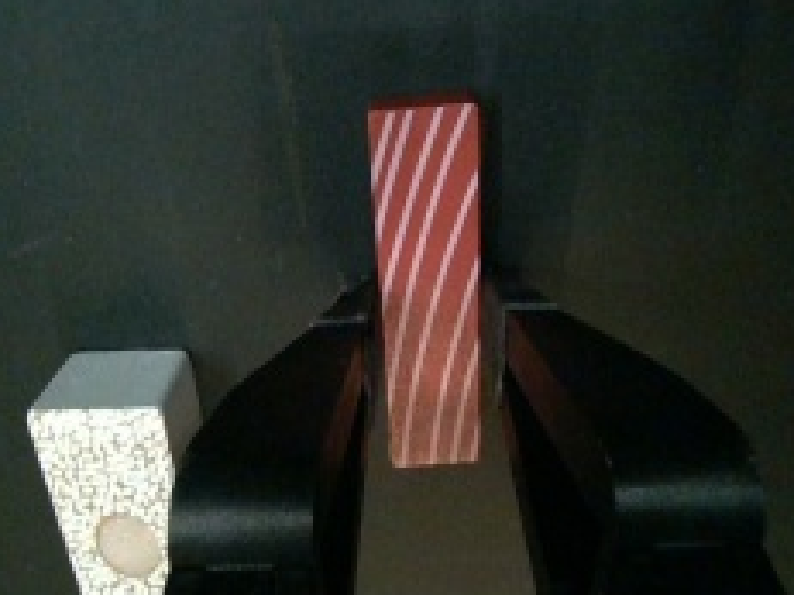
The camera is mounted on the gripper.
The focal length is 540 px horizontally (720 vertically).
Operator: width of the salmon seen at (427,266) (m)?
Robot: Looks like 0.024 m.
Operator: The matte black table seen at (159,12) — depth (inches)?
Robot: I'd say 4.8 in.
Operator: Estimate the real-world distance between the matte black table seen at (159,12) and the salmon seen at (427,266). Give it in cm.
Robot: Approximately 7.5 cm.
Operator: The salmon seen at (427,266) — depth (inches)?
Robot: It's 5.0 in away.
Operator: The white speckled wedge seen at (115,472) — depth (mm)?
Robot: I'd estimate 136 mm.
